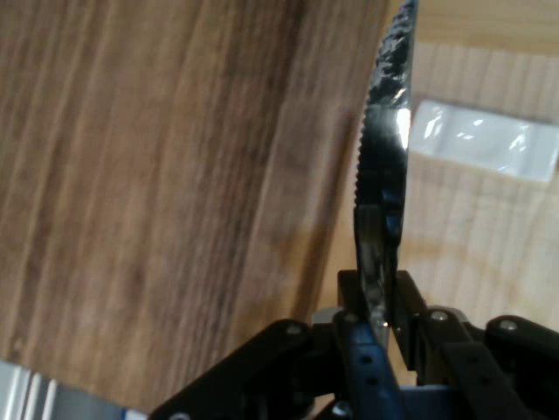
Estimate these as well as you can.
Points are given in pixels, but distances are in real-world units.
distance from the point at (148, 251) to the point at (58, 176) is roughly 9.7 cm
In this image, the depth of the point at (227, 265) is roughly 34.9 cm.
From where the picture was taken, the point at (19, 260) is about 40.3 cm away.
